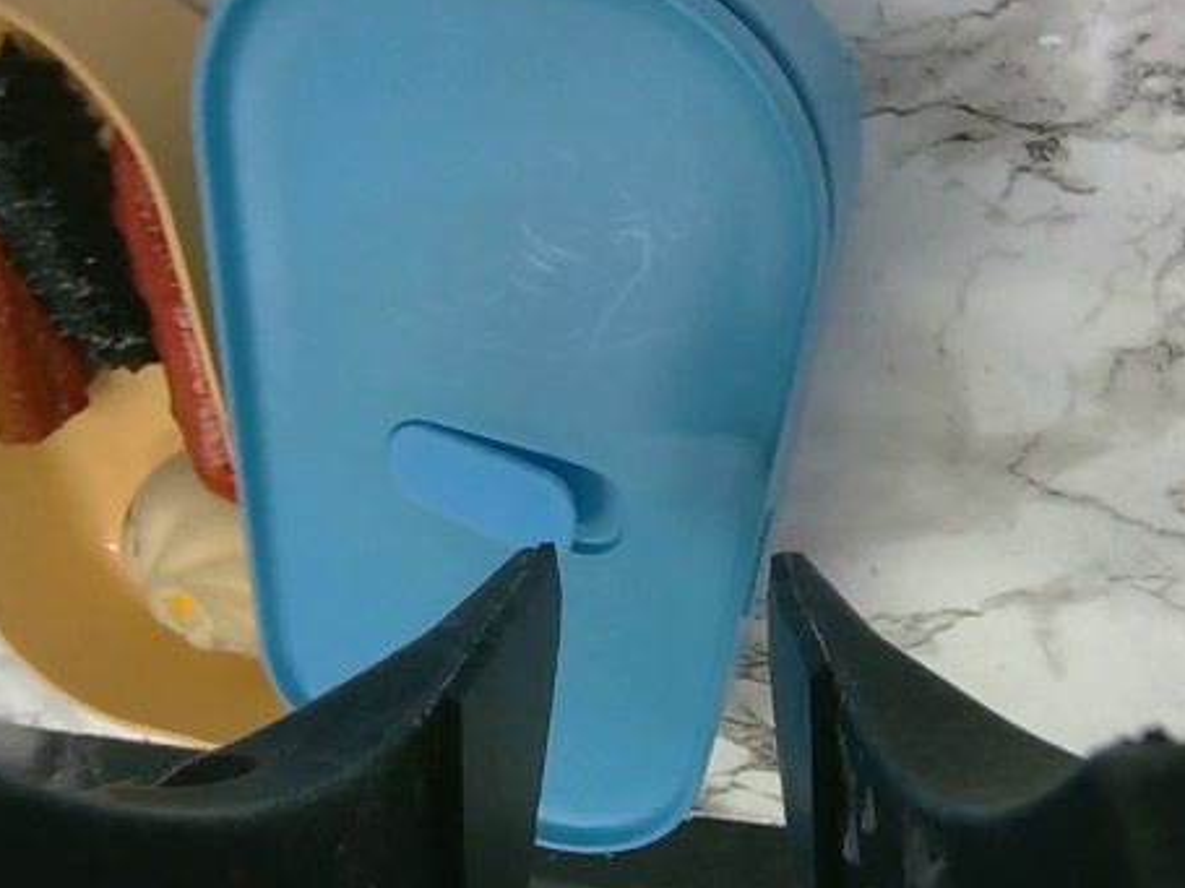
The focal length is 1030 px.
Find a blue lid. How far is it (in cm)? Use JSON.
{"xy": [485, 251], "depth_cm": 16.4}
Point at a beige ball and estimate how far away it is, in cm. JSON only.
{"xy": [186, 550], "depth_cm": 24.3}
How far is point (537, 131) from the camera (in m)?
0.151
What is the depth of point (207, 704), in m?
0.277
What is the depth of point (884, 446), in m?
0.219
